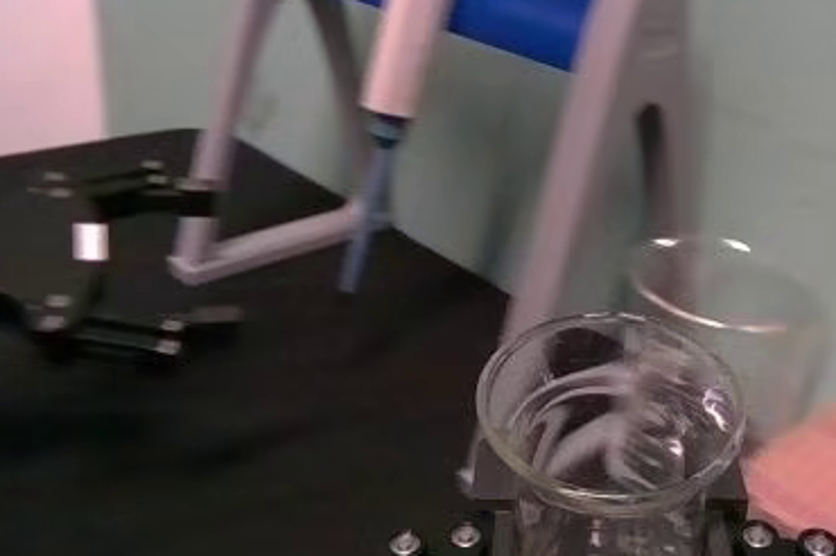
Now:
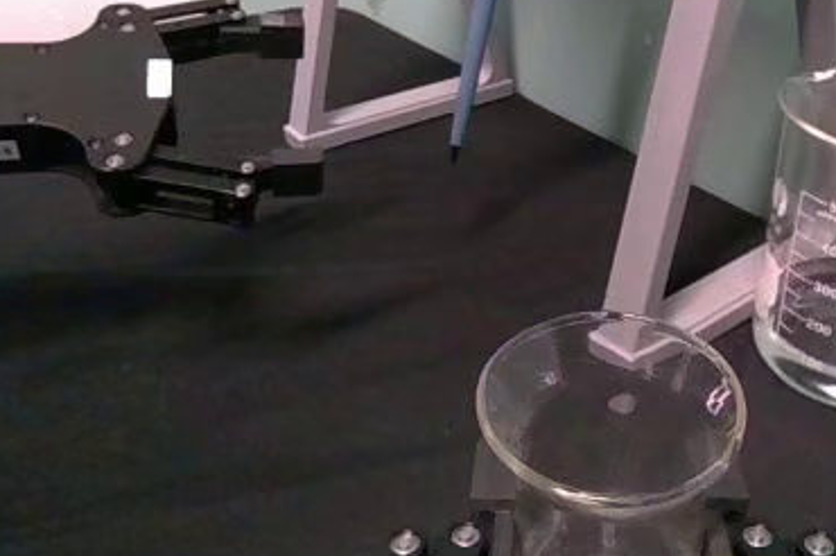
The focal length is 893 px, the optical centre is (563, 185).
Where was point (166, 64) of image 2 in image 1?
[96, 228]
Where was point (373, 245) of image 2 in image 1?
[263, 379]
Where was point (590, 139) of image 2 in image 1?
[462, 274]
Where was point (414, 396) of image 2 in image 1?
[306, 526]
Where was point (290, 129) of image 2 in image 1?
[176, 261]
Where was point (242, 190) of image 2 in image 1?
[168, 347]
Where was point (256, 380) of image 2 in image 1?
[156, 515]
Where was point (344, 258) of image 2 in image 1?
[235, 393]
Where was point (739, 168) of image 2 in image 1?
[594, 309]
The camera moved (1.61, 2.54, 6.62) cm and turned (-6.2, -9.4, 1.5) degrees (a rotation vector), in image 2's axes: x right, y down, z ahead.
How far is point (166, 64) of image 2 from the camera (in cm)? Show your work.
Match in image 1: (96, 228)
Lens distortion: small
With the camera's turn undone = (96, 228) rotated by (6.2, 9.4, -1.5) degrees = (269, 141)
Disparity in x = 269 - 166 = 103 px
Pixels from centre = 269 - 563 = -294 px
Depth = (focal length * move right - pixels from centre * move ahead) / disparity = (893 * 1.61 - (-294) * 6.62) / 103 = (1437.73 - (-1946.28)) / 103 = 3384.01 / 103 = 32.9 cm
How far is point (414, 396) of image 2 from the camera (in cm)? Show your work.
Match in image 1: (306, 526)
Lens distortion: small
With the camera's turn undone = (306, 526) rotated by (6.2, 9.4, -1.5) degrees = (472, 415)
Disparity in x = 472 - 414 = 58 px
Pixels from centre = 472 - 563 = -91 px
Depth = (focal length * move right - pixels from centre * move ahead) / disparity = (893 * 1.61 - (-91) * 6.62) / 58 = (1437.73 - (-602.42)) / 58 = 2040.15 / 58 = 35.2 cm
